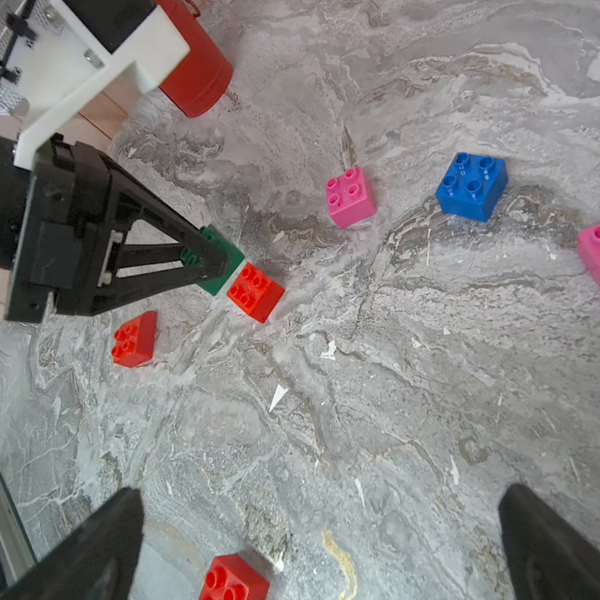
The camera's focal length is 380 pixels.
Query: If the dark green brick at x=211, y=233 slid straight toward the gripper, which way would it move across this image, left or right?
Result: right
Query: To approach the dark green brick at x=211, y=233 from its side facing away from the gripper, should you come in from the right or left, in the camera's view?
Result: left
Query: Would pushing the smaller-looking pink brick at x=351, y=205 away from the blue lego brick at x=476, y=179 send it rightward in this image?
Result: no
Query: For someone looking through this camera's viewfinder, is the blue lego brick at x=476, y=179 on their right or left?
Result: right
